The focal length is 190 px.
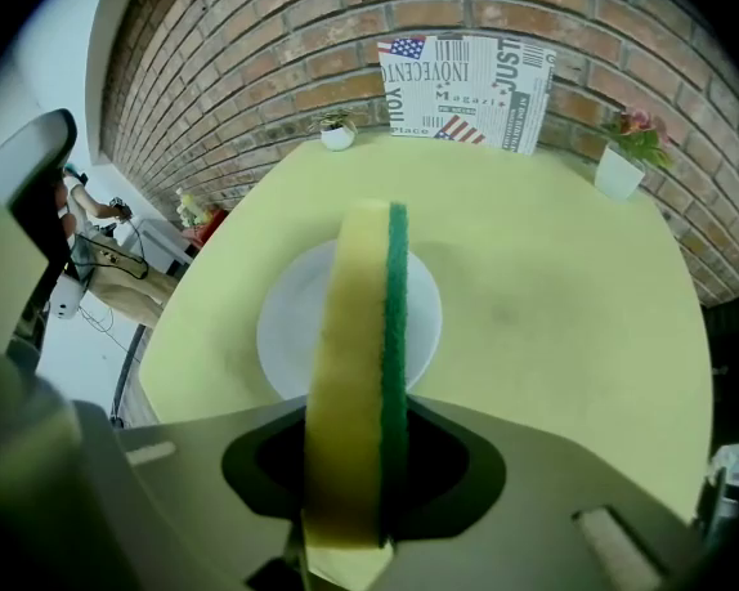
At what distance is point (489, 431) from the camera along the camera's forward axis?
56 millimetres

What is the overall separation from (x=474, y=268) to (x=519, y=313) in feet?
0.17

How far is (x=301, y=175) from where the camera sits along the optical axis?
301mm

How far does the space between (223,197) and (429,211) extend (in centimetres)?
100.2

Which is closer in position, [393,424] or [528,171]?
[393,424]

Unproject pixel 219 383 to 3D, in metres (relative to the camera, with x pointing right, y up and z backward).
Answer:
(-0.146, -0.085, -0.152)

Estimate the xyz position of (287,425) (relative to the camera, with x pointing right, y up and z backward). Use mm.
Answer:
(-31, -49, -62)

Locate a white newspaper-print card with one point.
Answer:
[466,92]

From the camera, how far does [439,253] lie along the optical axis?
17.1 centimetres

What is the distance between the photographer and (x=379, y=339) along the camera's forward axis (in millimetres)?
83

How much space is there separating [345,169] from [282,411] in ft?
1.07

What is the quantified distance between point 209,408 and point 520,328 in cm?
28.5

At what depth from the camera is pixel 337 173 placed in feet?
0.91

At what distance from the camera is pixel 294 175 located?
30.9 centimetres

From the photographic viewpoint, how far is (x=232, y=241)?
0.25 metres

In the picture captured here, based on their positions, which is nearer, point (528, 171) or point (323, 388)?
point (323, 388)

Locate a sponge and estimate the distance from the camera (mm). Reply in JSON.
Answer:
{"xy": [357, 352], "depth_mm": 80}

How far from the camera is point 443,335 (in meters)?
0.14
